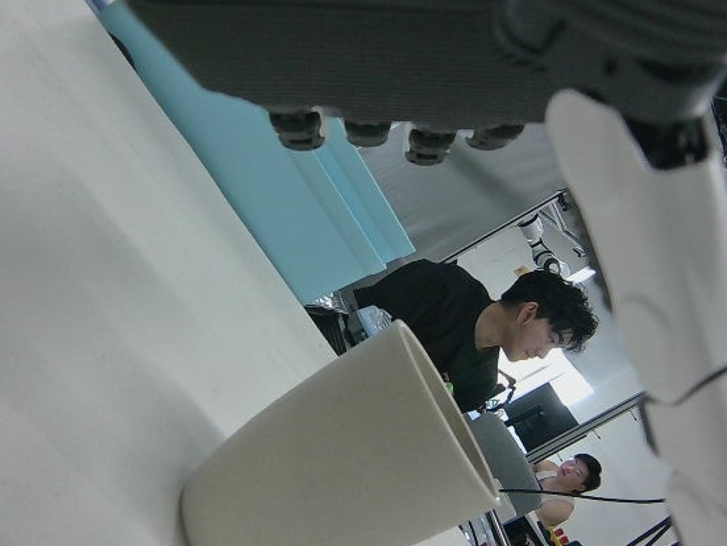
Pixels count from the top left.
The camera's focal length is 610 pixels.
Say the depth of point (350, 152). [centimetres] 53.0 cm
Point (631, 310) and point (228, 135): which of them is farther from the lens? point (228, 135)
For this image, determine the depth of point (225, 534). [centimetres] 21.4 cm
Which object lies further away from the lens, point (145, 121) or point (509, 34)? point (145, 121)
